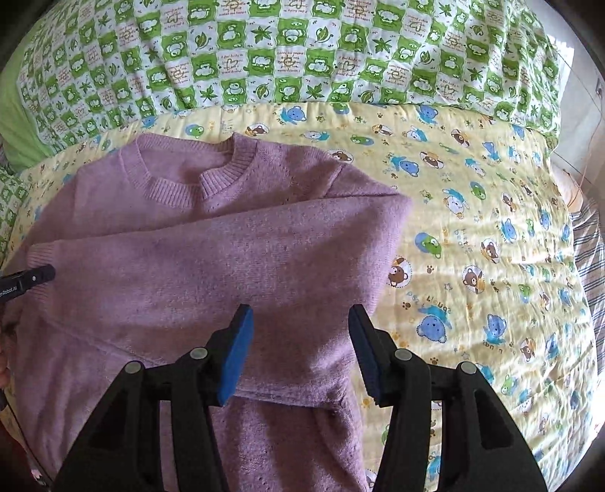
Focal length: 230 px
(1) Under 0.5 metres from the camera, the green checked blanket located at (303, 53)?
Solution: yes
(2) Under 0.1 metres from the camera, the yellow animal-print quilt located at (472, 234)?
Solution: no
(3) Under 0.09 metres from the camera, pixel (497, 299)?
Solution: no
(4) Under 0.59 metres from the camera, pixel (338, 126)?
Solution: yes
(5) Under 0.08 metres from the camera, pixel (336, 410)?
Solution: no
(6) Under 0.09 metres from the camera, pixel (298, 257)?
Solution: no
